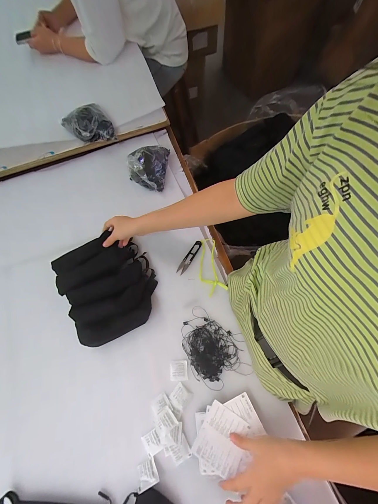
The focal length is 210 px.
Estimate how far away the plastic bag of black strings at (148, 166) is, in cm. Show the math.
Opposite edges: (150, 145), (151, 190)
Actual size ≈ 14.0 cm
Size in pixels = √((151 − 150)² + (190 − 145)²) = 45 px
Distance = focal length × actual size / size in pixels = 210 × 14.0 / 45 = 65.3 cm
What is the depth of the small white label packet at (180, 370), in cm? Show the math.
Opposite edges: (178, 360), (178, 381)
Actual size ≈ 4.9 cm
Size in pixels = 381 − 360 = 21 px
Distance = focal length × actual size / size in pixels = 210 × 4.9 / 21 = 49.0 cm
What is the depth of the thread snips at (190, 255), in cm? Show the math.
Opposite edges: (201, 242), (180, 274)
Actual size ≈ 10.4 cm
Size in pixels = √((201 − 180)² + (274 − 242)²) = 38 px
Distance = focal length × actual size / size in pixels = 210 × 10.4 / 38 = 57.5 cm
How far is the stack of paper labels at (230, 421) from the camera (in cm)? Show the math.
Opposite edges: (210, 405), (241, 471)
Actual size ≈ 14.6 cm
Size in pixels = √((241 − 210)² + (471 − 405)²) = 73 px
Distance = focal length × actual size / size in pixels = 210 × 14.6 / 73 = 42.0 cm
